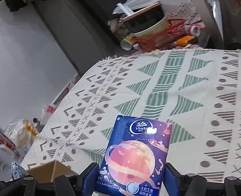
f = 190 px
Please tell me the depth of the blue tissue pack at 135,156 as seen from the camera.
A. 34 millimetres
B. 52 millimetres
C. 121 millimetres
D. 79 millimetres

C

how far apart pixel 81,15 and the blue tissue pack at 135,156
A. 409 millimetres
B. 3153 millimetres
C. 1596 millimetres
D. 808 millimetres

D

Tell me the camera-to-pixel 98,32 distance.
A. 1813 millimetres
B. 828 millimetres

B

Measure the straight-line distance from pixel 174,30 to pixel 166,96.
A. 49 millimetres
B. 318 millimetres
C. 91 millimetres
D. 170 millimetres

B

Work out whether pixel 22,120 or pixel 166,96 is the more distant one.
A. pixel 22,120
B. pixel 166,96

A

